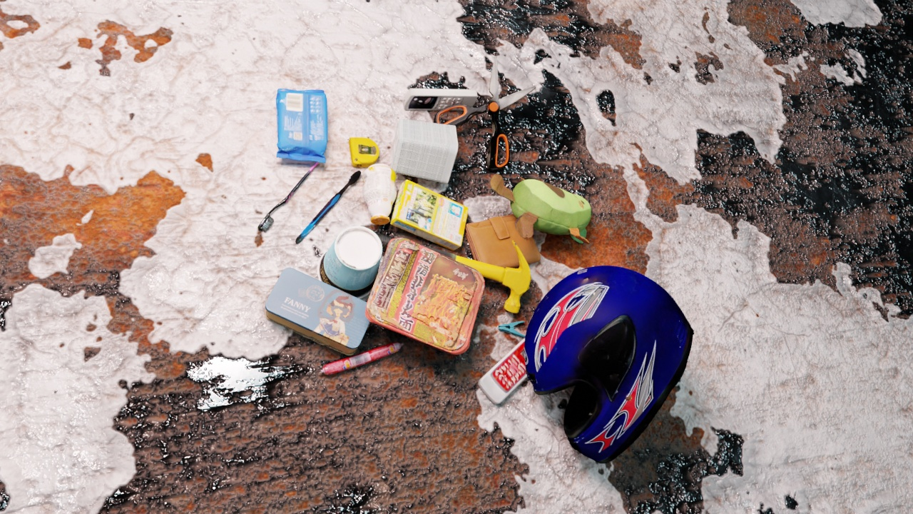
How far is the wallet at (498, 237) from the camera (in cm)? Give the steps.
Edge pixels: (467, 240), (534, 240)
True span parallel to the image plane ≈ 13.0 cm
Span in pixels = 534 − 467 = 67 px
Focal length ≈ 650 px
Depth = focal length × true span ÷ span in pixels = 650 × 13.0 ÷ 67 = 126.1 cm
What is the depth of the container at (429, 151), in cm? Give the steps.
Edge pixels: (393, 145), (456, 155)
True span parallel to the image plane ≈ 12.2 cm
Span in pixels = √((456 − 393)² + (155 − 145)²) = 64 px
Depth = focal length × true span ÷ span in pixels = 650 × 12.2 ÷ 64 = 123.9 cm
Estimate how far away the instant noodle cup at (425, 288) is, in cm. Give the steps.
Edge pixels: (377, 273), (477, 314)
True span parallel to the image plane ≈ 18.5 cm
Span in pixels = √((477 − 377)² + (314 − 273)²) = 108 px
Depth = focal length × true span ÷ span in pixels = 650 × 18.5 ÷ 108 = 111.3 cm
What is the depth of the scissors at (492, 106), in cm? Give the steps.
Edge pixels: (434, 119), (540, 86)
True span parallel to the image plane ≈ 22.3 cm
Span in pixels = √((540 − 434)² + (119 − 86)²) = 111 px
Depth = focal length × true span ÷ span in pixels = 650 × 22.3 ÷ 111 = 130.6 cm
